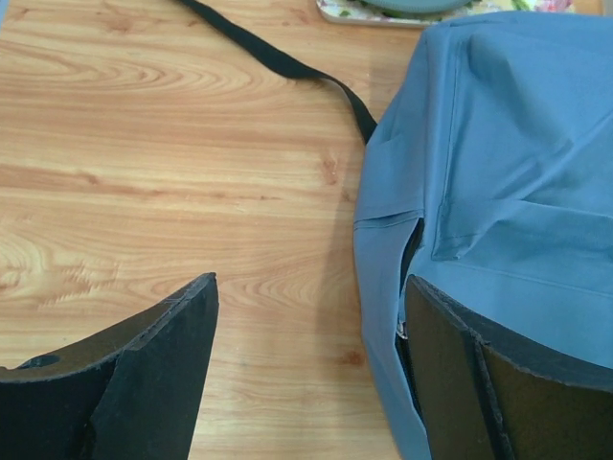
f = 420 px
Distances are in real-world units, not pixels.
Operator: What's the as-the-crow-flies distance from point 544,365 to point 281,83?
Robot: 15.1 in
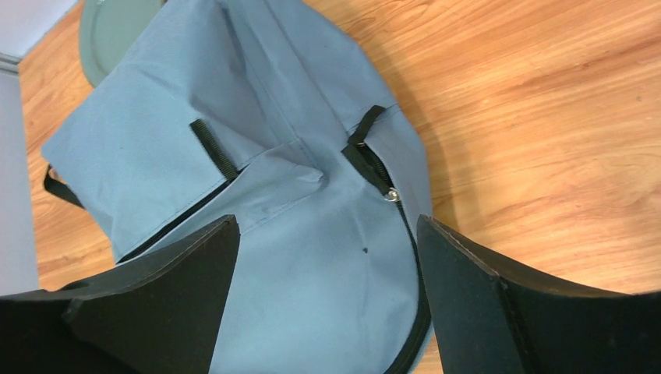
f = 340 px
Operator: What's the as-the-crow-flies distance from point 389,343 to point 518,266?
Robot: 7.7 in
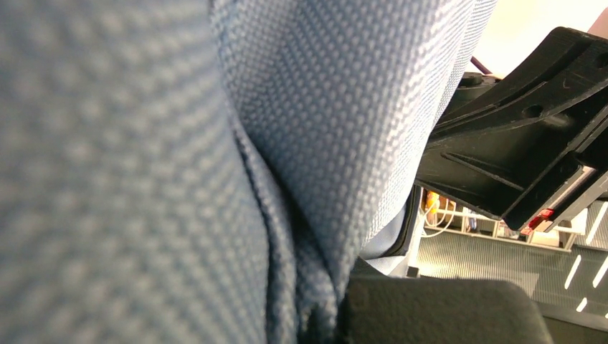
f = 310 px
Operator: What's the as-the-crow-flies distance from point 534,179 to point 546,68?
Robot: 2.3 in
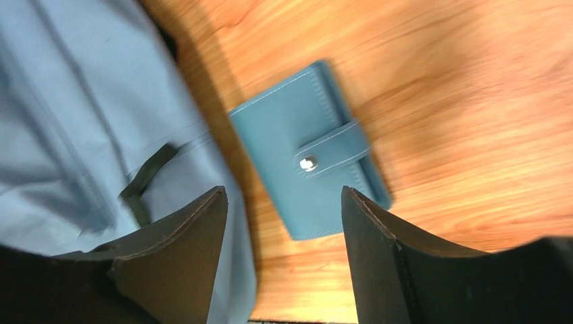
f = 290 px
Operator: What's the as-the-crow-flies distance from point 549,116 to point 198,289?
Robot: 6.9 in
